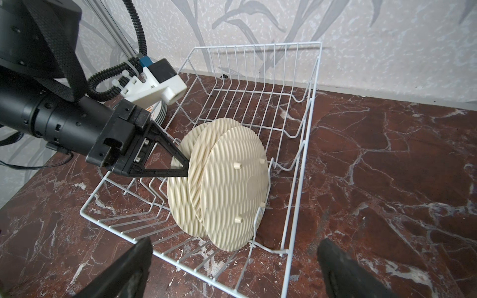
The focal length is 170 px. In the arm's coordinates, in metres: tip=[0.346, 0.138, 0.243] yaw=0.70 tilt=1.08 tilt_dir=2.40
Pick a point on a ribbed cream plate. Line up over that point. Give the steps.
Ribbed cream plate: pixel (234, 186)
Where the gripper would land: (264, 264)
Gap right in the picture ≈ -0.025 m
Gap up in the picture ≈ 0.080 m
Picture right, in the arm's axes = (cos(yaw), sin(yaw)) = (cos(0.70), sin(0.70)) = (0.765, 0.644)
Picture up, in the arm's axes = (-sin(yaw), cos(yaw)) = (-0.644, 0.765)
Move = gap right × picture right + gap up × picture up = -0.025 × (0.765, 0.644) + 0.080 × (-0.644, 0.765) = (-0.071, 0.045) m
Target = tip + move = (0.346, 0.138) + (-0.071, 0.045) = (0.275, 0.183) m
Length of the move = √((-0.071)² + 0.045²) = 0.084 m
Lined up before moving (within 0.02 m)? 0.084 ≥ 0.02, so no
